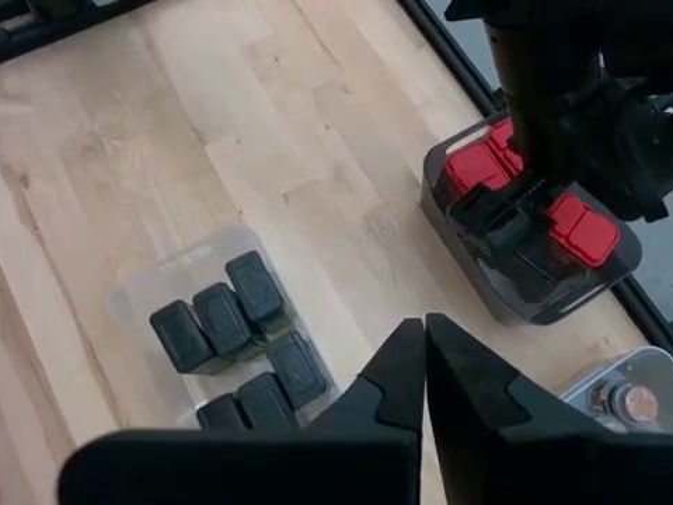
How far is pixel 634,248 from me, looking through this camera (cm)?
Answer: The estimated depth of pixel 634,248 from the camera is 39.0 cm.
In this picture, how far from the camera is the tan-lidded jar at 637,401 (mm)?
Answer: The z-distance from the camera to the tan-lidded jar at 637,401 is 369 mm.
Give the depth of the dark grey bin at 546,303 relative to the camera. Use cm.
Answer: The dark grey bin at 546,303 lies at roughly 41.7 cm from the camera.
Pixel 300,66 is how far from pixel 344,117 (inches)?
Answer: The distance separating pixel 344,117 and pixel 300,66 is roughly 3.4 in.
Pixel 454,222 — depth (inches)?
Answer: Looking through the camera, pixel 454,222 is about 12.3 in away.
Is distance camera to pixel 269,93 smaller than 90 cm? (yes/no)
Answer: Yes
